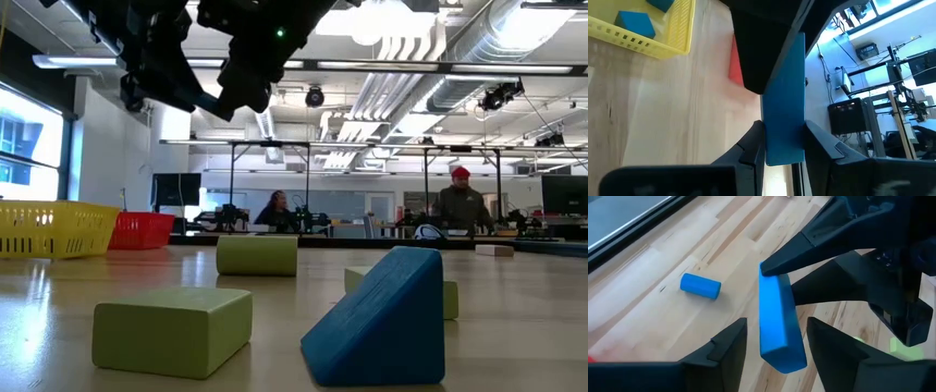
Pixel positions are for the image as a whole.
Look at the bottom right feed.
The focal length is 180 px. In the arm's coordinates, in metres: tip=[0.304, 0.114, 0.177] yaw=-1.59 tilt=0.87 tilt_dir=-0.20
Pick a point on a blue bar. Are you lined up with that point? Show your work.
Blue bar: pixel (777, 322)
Spot straight below the gripper: (779, 326)
Offset right in the image ≈ -0.008 m
Offset up in the image ≈ -0.006 m, ignoring height (the point only appears above the landing spot because of the viewpoint)
Image right, in the arm's axes = (cos(yaw), sin(yaw)) = (cos(-1.59), sin(-1.59)) = (-0.019, -1.000)
Image up, in the arm's axes = (-sin(yaw), cos(yaw)) = (1.000, -0.019)
Move = offset right × image right + offset up × image up = -0.008 × (-0.019, -1.000) + (-0.006) × (1.000, -0.019) = (-0.006, 0.008) m
Goal = tip + move = (0.304, 0.114) + (-0.006, 0.008) = (0.298, 0.122) m
Distance to move = √((-0.006)² + 0.008²) = 0.010 m
Lined up (within 0.02 m)? 0.010 < 0.02, so yes
